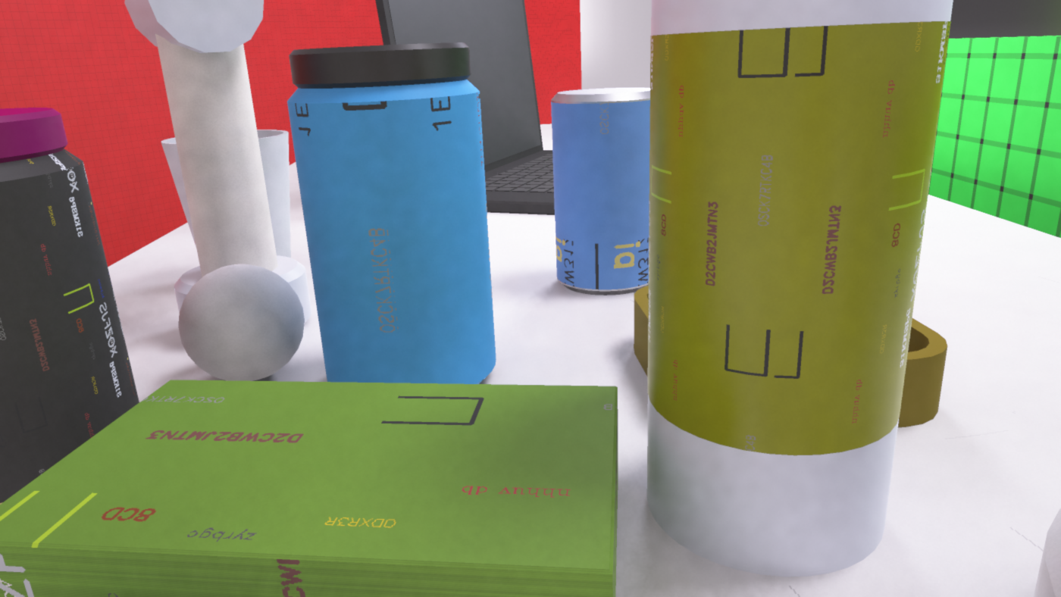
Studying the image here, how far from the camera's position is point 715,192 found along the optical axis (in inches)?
7.43

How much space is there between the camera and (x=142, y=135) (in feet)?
9.12

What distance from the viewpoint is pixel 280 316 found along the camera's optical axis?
1.121 feet

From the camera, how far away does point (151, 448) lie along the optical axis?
229 mm

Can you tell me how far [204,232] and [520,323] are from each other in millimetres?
179

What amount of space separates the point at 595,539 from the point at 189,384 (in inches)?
6.81

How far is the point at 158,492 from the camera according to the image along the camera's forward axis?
0.673 ft

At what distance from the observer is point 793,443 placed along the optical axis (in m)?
0.20

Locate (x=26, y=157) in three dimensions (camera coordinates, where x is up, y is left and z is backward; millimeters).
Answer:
(48, 170, -250)

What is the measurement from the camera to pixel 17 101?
7.968ft

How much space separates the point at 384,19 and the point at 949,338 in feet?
1.80

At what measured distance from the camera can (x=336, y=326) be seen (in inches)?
12.46

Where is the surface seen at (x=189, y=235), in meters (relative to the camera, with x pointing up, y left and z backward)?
(0.058, 0.313, -0.679)

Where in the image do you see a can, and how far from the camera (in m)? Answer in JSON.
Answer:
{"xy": [602, 189], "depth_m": 0.438}

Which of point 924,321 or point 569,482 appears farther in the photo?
point 924,321

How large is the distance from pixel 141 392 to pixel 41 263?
0.389ft

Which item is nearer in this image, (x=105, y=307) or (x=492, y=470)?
(x=492, y=470)

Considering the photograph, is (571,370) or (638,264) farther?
(638,264)
